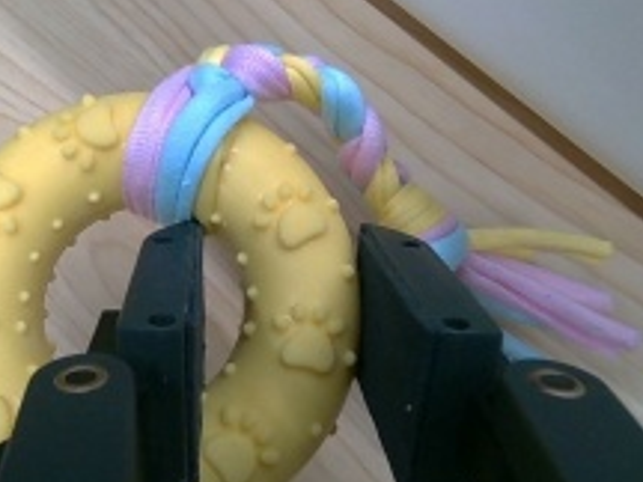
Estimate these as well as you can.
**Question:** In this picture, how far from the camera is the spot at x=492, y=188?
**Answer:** 165 millimeters.

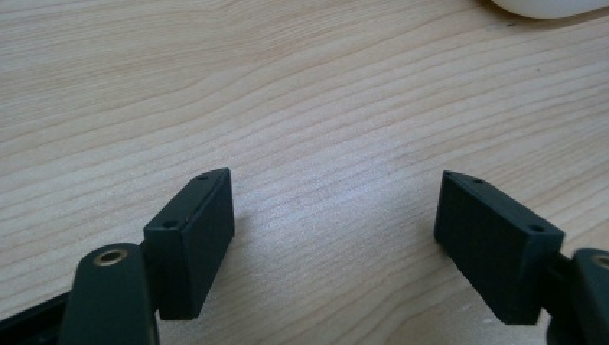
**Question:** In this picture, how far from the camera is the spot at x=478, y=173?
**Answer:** 117 millimeters.

